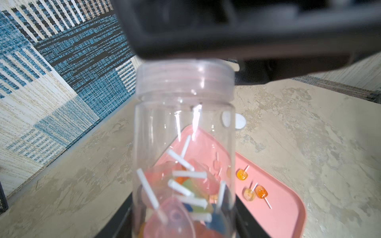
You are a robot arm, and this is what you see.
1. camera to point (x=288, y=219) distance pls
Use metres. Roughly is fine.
0.26 m
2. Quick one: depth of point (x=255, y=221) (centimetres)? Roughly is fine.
6 cm
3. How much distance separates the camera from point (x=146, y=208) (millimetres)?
63 mm
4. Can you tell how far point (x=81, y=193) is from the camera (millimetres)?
335 mm
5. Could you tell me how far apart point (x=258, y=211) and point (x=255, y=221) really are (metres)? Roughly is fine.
0.28 m
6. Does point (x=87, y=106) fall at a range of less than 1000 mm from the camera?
Yes
